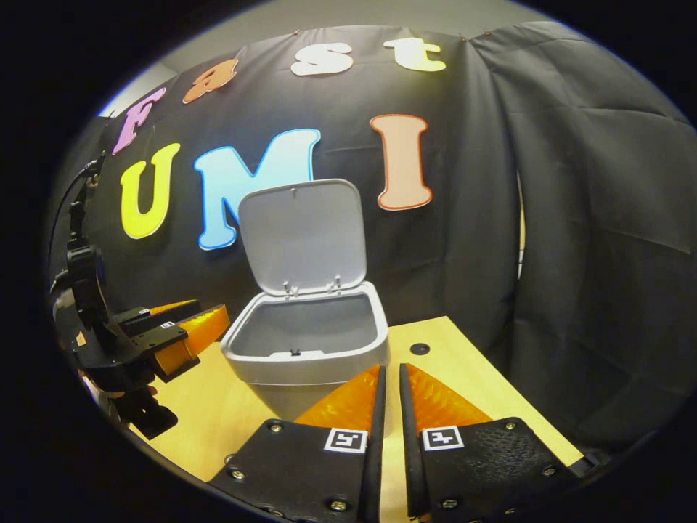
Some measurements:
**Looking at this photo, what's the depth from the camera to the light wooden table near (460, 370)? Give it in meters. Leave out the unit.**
0.428

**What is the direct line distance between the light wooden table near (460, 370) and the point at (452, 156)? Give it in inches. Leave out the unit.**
25.7

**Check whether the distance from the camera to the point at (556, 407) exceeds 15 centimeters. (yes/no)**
Yes.

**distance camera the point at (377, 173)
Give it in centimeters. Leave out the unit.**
55.5

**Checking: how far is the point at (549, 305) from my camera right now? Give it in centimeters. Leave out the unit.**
43.7

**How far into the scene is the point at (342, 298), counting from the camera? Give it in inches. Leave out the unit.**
15.6

